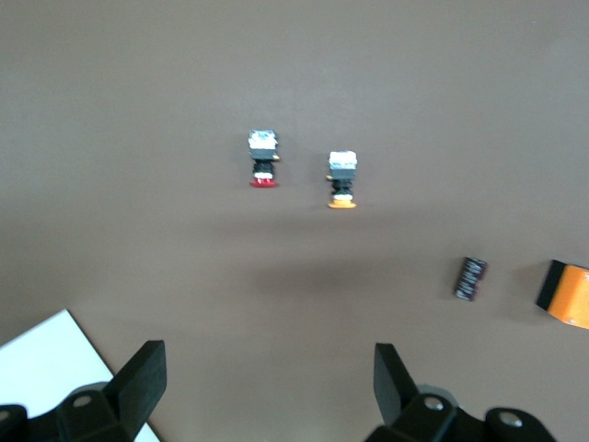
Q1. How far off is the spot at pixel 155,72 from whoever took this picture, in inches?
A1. 19.8 in.

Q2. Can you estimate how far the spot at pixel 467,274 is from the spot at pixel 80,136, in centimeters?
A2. 61.2 cm.

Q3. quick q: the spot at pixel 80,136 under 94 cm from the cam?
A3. Yes.

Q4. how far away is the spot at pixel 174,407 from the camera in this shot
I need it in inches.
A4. 23.8 in.

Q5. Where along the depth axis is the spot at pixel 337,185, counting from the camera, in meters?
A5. 0.508 m.

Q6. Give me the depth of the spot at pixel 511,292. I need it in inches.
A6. 21.8 in.

